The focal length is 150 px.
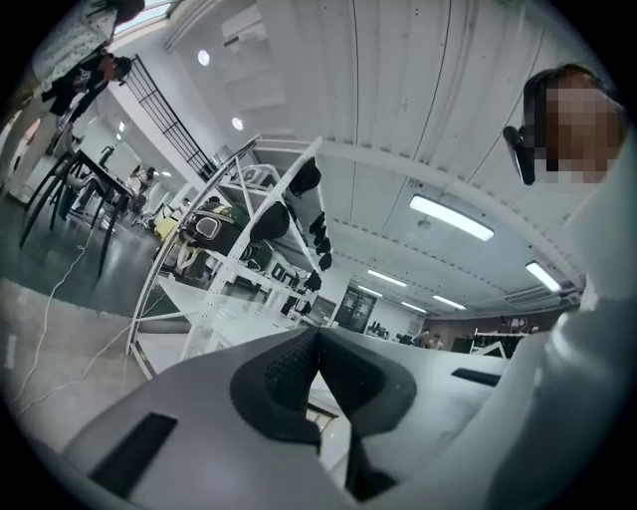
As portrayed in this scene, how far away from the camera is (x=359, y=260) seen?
4.774m

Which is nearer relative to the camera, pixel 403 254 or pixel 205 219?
pixel 205 219

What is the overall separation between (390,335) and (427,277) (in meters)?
2.392

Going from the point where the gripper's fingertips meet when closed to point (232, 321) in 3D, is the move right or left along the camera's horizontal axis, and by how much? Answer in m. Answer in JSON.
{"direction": "left", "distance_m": 0.425}

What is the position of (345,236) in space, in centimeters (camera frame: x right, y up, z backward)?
(74.7, 45.6, -382.0)

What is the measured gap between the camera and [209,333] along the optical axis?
576 millimetres

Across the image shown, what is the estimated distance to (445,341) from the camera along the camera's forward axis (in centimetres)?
395.6

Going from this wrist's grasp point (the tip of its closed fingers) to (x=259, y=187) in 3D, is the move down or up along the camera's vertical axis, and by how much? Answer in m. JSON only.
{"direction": "up", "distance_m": 0.444}

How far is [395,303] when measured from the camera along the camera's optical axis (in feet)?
16.324

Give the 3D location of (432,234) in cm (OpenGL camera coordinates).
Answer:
(204.0, 34.7, -226.4)

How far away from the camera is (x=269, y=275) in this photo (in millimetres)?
1171

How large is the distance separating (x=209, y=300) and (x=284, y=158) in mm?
1047

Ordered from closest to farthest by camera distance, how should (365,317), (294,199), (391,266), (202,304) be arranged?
(202,304) → (294,199) → (391,266) → (365,317)

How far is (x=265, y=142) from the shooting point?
3.205 ft

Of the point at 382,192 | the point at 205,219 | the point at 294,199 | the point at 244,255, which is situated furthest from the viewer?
the point at 382,192

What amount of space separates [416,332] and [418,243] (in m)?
3.921

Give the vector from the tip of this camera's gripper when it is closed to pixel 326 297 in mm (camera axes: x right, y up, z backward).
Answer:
(327, -1393, -4795)

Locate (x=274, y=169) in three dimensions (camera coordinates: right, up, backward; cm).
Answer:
(-27.6, 54.6, -87.8)

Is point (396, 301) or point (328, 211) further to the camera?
point (396, 301)

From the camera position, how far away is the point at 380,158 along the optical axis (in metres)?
1.526

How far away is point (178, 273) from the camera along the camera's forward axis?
1987mm

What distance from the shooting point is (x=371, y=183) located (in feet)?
6.699

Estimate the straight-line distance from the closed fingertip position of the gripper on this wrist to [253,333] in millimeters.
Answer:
699

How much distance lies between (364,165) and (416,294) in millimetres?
4776

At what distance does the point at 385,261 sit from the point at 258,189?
394.7 centimetres

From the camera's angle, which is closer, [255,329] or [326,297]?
[255,329]

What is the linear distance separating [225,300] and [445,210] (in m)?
2.563
